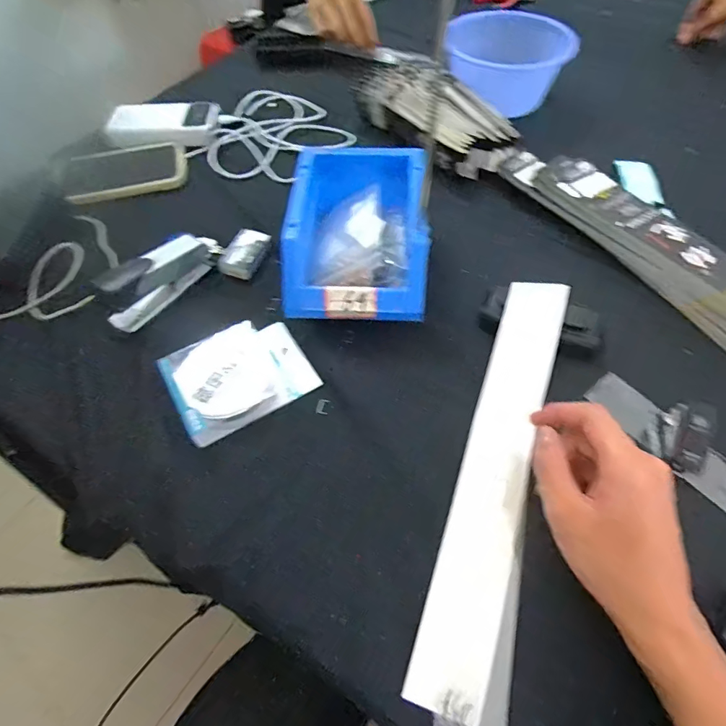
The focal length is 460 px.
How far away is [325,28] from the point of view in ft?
2.150

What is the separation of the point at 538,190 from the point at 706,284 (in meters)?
0.187

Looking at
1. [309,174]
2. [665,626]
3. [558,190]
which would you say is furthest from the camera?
[558,190]

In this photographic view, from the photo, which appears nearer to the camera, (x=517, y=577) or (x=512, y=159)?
(x=517, y=577)

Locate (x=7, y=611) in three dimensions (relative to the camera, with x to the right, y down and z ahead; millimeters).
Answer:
(-429, 300, 551)

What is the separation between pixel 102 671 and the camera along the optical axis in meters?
0.675

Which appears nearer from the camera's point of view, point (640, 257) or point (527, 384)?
point (527, 384)

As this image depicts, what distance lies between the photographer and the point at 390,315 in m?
0.413

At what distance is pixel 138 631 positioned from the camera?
0.694 metres

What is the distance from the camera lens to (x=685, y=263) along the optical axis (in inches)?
16.77

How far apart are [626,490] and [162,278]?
16.10 inches

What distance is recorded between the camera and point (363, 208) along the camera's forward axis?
44.3 cm

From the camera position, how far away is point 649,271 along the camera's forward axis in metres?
0.446

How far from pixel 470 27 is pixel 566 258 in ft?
1.170

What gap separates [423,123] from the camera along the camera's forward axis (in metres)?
0.529

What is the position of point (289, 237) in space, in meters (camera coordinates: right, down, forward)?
(-0.065, -0.110, 0.399)

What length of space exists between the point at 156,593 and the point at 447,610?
0.573 metres

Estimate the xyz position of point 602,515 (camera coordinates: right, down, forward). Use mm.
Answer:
(142, 90, 270)

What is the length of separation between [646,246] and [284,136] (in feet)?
1.436

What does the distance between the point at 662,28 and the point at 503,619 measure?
3.213ft

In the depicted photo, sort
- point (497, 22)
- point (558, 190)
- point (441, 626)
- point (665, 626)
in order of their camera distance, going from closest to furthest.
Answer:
point (665, 626) < point (441, 626) < point (558, 190) < point (497, 22)

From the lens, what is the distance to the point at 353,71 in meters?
0.620

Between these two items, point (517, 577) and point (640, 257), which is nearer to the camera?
point (517, 577)
